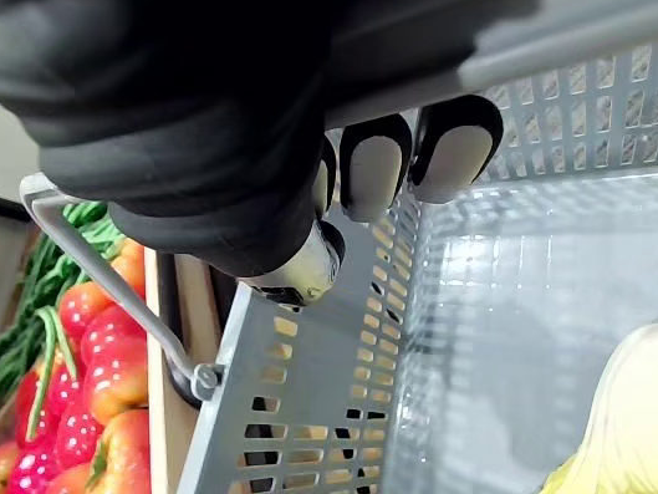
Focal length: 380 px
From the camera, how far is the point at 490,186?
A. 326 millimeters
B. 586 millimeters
A
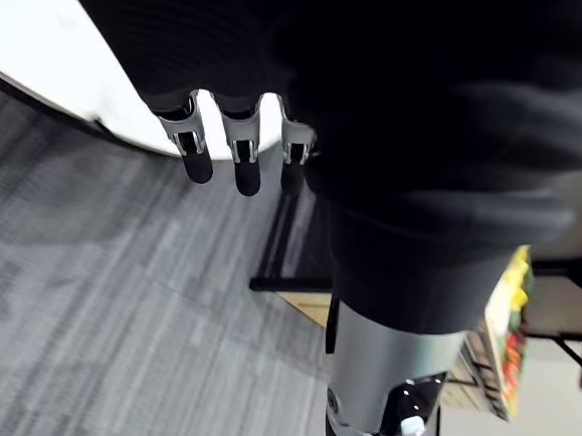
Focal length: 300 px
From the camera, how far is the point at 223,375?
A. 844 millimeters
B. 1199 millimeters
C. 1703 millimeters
A
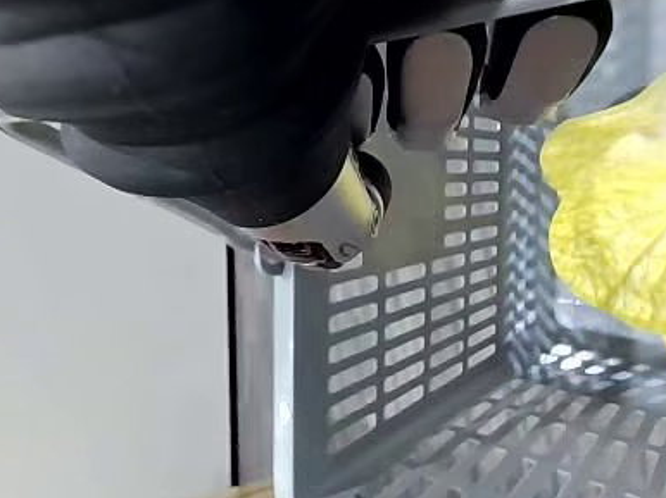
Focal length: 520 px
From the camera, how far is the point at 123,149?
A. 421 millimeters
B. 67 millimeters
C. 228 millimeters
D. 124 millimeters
B
